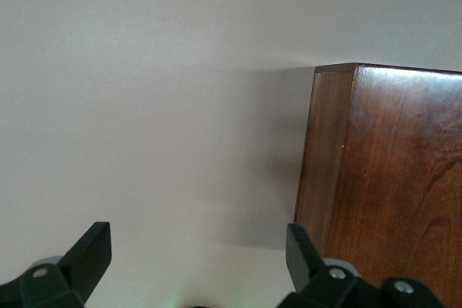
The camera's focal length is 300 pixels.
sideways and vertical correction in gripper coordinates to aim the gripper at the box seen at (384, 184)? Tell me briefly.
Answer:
Go 24.4 cm to the right and 4.1 cm down.
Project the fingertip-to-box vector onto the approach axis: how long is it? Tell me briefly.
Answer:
Roughly 25.0 cm ahead of the tips.
